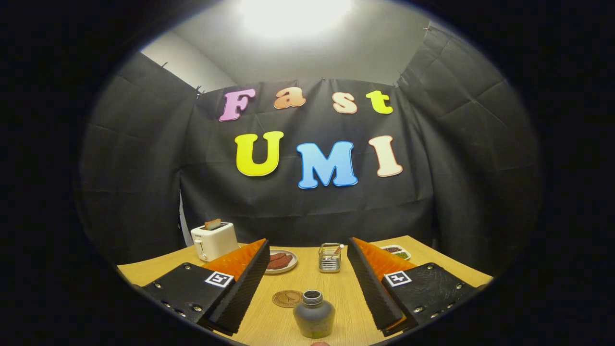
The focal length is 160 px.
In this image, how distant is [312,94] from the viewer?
95.7 centimetres

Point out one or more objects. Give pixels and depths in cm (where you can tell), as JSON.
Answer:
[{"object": "small clear cup", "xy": [329, 258]}, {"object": "wooden table", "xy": [298, 281], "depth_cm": 37.8}, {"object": "squat dark grey bottle", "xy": [313, 315]}, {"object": "round brown coaster", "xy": [287, 298]}, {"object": "white toaster", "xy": [214, 240], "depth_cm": 48.6}]

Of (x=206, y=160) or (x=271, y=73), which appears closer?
(x=206, y=160)

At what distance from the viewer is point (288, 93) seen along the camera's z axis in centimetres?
98.9

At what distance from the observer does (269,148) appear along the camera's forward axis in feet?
2.90

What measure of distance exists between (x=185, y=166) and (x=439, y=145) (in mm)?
1685

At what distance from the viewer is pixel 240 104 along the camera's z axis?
1006 millimetres

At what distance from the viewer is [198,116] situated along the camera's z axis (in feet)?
3.32

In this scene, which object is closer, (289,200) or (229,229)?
(229,229)

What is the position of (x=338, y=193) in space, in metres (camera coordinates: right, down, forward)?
(0.143, 0.085, 0.788)

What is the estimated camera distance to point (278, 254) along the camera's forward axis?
0.56 meters

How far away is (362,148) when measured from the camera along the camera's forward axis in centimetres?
82.4

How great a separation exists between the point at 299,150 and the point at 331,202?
36.6 cm

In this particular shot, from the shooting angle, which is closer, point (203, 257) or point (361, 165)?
point (203, 257)

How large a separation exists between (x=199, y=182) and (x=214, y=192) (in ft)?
0.58

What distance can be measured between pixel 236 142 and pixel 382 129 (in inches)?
36.09

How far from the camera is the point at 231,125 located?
966 millimetres

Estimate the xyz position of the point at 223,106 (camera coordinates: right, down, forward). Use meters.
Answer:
(-0.723, -0.689, 1.019)
